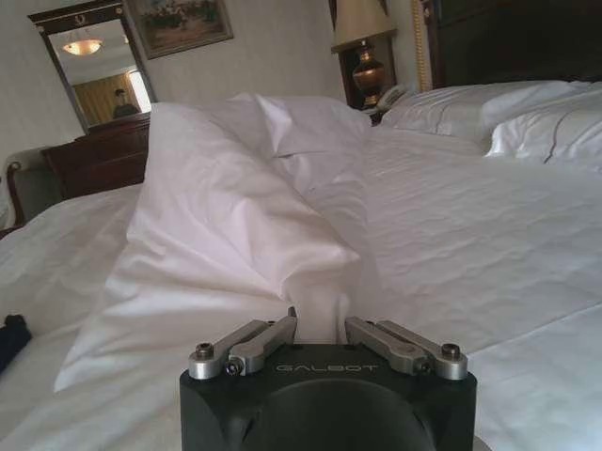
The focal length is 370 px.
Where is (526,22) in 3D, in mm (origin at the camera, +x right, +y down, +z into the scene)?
(862, -776, 1364)

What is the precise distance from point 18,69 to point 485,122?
3.689 metres

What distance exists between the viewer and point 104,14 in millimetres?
3066

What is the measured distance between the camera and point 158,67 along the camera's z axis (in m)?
3.307

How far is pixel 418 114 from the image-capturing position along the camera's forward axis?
1557mm

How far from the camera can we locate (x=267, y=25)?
3365 millimetres

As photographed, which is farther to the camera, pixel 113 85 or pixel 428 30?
pixel 113 85

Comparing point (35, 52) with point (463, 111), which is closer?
point (463, 111)

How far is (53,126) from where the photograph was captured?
329.4cm

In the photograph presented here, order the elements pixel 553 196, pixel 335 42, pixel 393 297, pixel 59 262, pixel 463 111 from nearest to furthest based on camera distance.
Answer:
1. pixel 393 297
2. pixel 553 196
3. pixel 59 262
4. pixel 463 111
5. pixel 335 42

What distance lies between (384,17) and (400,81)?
1.402ft

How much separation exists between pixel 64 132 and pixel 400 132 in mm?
3116

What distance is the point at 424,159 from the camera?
114.5 cm

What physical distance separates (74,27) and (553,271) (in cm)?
380.2

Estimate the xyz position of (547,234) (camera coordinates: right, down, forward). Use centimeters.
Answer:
(40.0, 0.9, 57.8)

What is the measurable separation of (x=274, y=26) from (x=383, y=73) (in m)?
1.521

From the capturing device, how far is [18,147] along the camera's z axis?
329.5cm

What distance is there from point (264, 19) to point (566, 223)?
3.420 metres

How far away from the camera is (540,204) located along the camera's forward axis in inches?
26.73

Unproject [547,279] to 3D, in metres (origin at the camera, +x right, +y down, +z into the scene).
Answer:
(0.332, 0.067, 0.480)

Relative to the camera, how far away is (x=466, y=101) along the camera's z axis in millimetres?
1354

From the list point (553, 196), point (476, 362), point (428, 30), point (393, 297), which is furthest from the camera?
point (428, 30)

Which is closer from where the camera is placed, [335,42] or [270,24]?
[335,42]
